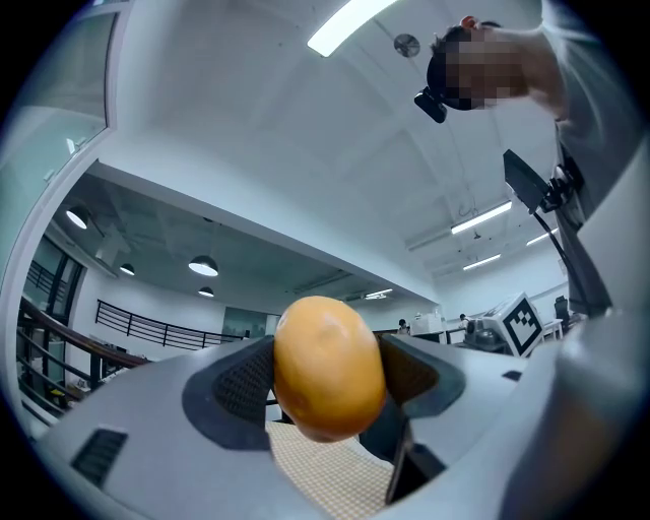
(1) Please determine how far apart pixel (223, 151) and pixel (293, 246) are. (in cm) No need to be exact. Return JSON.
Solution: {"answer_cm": 127}
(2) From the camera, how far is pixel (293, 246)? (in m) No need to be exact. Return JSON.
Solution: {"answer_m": 1.53}
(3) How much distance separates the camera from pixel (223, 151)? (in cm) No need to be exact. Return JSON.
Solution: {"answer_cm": 121}
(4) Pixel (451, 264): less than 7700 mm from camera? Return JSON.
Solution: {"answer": true}
